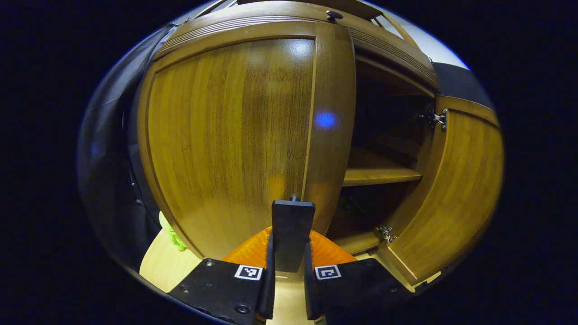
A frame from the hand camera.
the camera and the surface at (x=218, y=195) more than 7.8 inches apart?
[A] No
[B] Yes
[A]
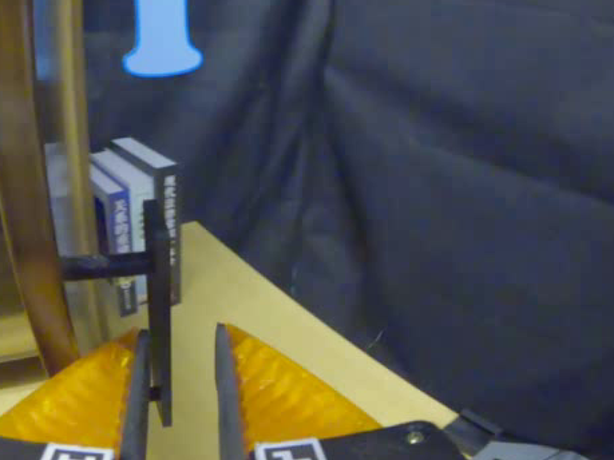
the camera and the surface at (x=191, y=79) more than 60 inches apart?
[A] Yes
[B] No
[B]
